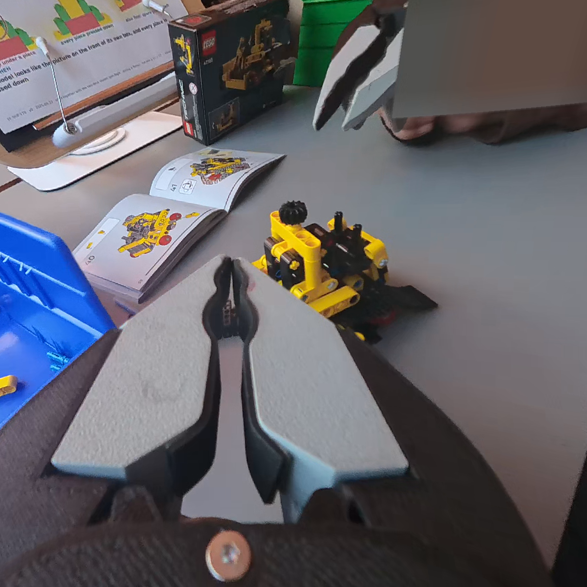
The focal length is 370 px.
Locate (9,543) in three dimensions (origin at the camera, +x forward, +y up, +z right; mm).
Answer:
(48, -36, -41)

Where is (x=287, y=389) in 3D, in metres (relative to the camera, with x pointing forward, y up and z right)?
(0.080, -0.020, -0.002)

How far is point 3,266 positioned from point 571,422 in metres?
0.293

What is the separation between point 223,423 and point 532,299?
0.187 meters

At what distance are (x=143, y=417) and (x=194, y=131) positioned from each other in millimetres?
448

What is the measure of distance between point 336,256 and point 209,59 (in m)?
0.313

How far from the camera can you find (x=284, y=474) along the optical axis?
0.071 metres

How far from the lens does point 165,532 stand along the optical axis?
50 millimetres

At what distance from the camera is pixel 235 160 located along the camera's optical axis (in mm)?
382

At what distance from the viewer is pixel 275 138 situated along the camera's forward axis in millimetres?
439

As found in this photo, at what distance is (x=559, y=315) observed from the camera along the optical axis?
0.748 ft

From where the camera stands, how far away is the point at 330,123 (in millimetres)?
450

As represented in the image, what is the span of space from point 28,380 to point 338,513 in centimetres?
23.0

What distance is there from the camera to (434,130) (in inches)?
15.95

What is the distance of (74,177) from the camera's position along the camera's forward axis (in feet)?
1.373

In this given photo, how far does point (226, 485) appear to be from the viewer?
16.8cm

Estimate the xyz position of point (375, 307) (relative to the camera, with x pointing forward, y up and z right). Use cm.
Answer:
(21.1, -0.7, 4.1)
